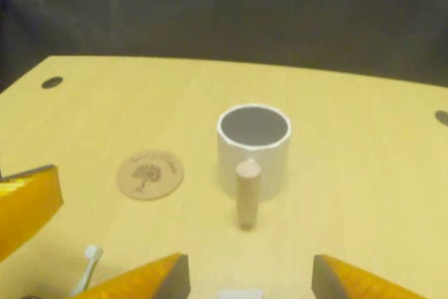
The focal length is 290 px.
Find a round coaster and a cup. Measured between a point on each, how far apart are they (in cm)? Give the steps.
Round coaster: pixel (149, 176), depth ~ 35.1 cm
Cup: pixel (254, 129), depth ~ 34.0 cm
Gap across the image ~ 15.1 cm
Depth gap = 35.1 - 34.0 = 1.1 cm
Total distance = sqrt(gap across the image**2 + depth gap**2) = sqrt(15.1**2 + 1.1**2) = 15.1 cm
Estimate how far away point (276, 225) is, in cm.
30.6
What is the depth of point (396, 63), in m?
0.629
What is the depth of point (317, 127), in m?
0.451
